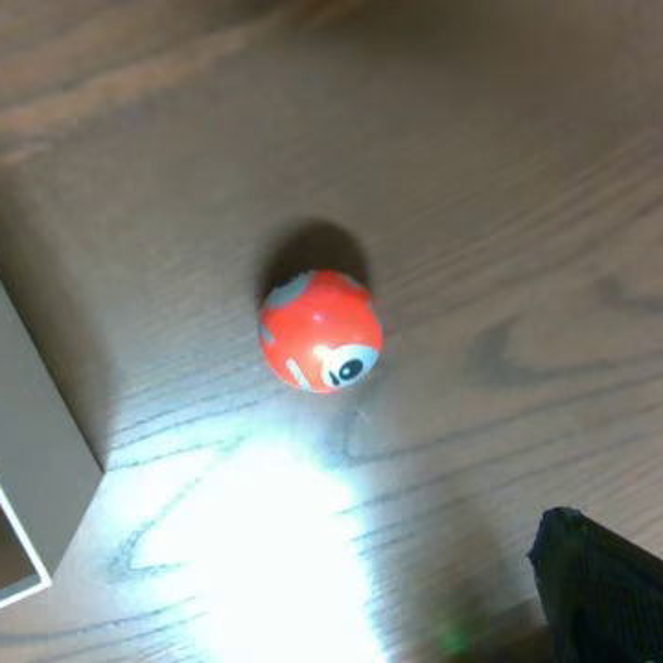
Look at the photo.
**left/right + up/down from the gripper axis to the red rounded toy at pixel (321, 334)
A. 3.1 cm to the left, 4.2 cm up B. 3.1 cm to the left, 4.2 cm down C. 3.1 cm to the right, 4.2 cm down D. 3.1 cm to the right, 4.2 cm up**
C.

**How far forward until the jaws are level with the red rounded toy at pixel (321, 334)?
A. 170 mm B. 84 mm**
A.

